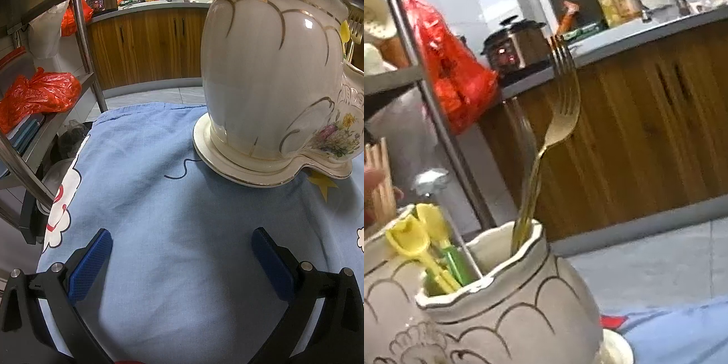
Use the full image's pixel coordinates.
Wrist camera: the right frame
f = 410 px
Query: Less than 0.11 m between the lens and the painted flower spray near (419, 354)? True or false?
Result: False
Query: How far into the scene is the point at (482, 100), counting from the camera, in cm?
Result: It's about 150.5 cm away.
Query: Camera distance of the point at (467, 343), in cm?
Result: The point at (467, 343) sits about 18.6 cm away.
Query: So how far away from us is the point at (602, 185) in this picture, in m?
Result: About 1.646 m from the camera.
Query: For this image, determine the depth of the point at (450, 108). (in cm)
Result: It's 142.8 cm away.
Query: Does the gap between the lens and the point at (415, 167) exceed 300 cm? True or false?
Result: False
